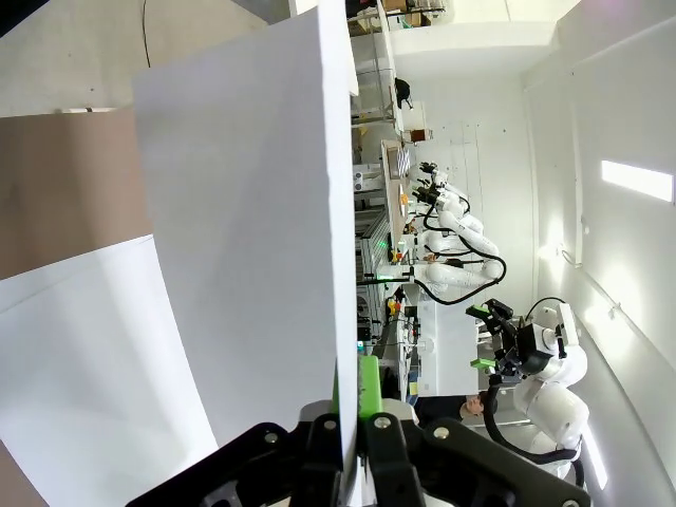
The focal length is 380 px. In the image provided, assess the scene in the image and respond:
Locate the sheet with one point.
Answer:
(243, 233)

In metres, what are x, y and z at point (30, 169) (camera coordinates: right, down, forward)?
(-0.183, -0.060, 0.164)

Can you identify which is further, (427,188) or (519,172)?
(519,172)

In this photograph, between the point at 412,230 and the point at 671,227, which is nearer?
the point at 671,227

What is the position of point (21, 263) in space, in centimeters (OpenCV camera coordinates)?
(-18.0, -0.4, 16.0)

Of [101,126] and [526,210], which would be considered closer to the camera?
[101,126]

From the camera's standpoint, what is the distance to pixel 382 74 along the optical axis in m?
3.34

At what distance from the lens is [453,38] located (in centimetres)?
303.6

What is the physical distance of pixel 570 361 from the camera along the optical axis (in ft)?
2.01

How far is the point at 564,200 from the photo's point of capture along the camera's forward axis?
339.5cm

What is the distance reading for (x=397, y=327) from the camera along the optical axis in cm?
243.4

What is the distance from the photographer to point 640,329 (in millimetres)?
2208

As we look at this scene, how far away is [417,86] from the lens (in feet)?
13.36

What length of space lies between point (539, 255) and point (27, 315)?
4849 mm

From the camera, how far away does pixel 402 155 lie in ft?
7.88

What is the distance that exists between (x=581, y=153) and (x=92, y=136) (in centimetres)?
364.3

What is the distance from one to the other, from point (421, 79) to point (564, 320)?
4201 mm

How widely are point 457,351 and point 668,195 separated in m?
1.74
